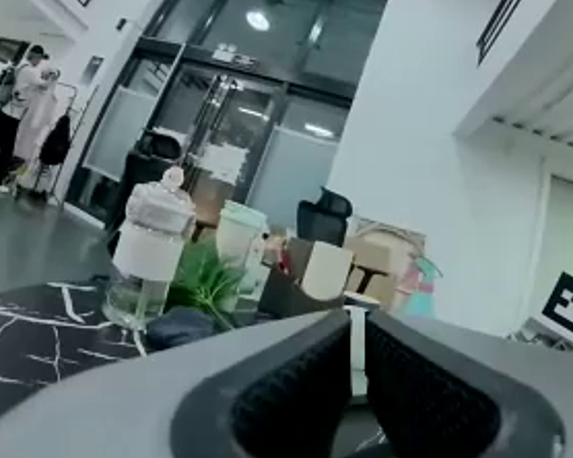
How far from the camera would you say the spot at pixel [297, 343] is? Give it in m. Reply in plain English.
It's about 0.1 m away.
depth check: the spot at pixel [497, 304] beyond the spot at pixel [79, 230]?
no
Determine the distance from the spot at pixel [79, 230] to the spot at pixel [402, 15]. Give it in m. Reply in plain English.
4.5 m or so.
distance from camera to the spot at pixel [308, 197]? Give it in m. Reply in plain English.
The spot at pixel [308, 197] sits about 3.5 m away.
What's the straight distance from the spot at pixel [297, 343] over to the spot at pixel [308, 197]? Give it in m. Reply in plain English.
Close to 3.4 m.
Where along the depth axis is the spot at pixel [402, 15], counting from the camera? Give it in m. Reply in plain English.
Approximately 2.9 m.
